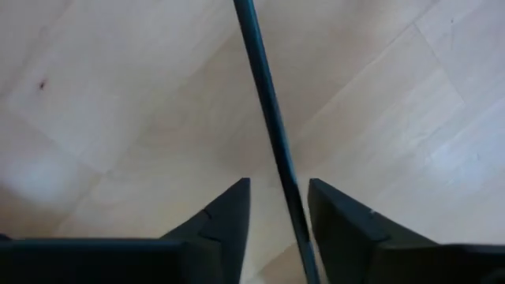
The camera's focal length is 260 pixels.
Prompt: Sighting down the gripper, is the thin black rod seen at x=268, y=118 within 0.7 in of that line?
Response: no

